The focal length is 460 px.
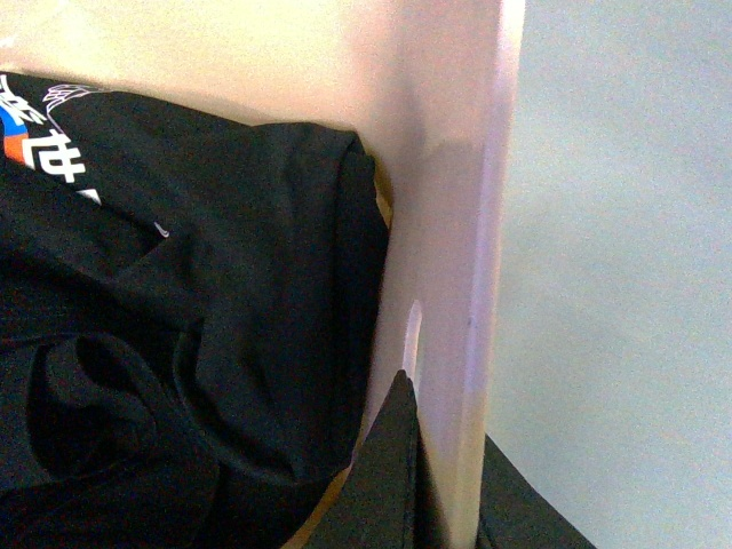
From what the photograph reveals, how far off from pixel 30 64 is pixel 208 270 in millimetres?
136

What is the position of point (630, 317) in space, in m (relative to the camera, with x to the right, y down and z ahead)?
(0.217, 0.031, 0.371)

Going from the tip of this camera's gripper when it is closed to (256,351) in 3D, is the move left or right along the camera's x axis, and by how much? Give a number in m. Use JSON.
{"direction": "left", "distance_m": 0.052}

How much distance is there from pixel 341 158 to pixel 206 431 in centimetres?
12.9

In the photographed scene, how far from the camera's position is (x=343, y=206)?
0.200 metres

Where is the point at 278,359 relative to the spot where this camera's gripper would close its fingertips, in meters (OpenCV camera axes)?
(-0.043, 0.010, 0.083)

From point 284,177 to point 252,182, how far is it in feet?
0.046

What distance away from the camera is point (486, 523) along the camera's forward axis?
0.202 feet

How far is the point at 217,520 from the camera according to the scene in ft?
0.672

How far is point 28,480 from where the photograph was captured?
7.23 inches

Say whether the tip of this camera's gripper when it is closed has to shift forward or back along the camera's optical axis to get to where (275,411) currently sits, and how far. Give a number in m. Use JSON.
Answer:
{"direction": "forward", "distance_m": 0.083}

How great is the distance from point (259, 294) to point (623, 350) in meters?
0.319

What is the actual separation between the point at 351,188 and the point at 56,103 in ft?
0.477

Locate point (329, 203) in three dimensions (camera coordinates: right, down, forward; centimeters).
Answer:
(-1.6, -3.3, 19.7)

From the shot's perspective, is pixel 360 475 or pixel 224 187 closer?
pixel 360 475

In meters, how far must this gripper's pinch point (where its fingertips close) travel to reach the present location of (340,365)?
0.096

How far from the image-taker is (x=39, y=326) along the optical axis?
0.203 meters

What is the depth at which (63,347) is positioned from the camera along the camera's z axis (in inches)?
7.76

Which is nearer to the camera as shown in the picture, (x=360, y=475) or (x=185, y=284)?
(x=360, y=475)

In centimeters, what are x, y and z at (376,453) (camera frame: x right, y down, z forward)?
(0.2, 2.8, 7.3)

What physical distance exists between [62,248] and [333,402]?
0.465 ft

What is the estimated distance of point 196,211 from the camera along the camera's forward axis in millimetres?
193

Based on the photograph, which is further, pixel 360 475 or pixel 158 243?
pixel 158 243

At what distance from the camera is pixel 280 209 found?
193 millimetres

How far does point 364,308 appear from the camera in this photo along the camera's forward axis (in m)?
0.197
